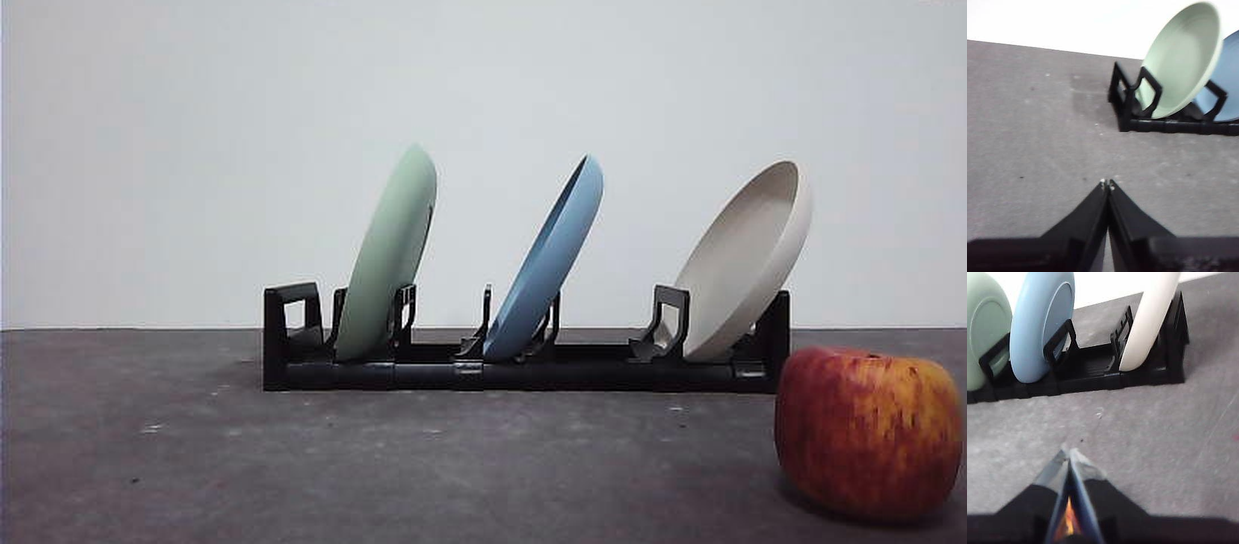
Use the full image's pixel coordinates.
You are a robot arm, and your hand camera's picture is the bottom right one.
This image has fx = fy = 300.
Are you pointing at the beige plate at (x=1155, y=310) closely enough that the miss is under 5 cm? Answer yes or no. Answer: no
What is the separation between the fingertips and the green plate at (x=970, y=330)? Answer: 36.5 cm
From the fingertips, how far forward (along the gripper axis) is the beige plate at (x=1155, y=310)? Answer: 20.6 cm
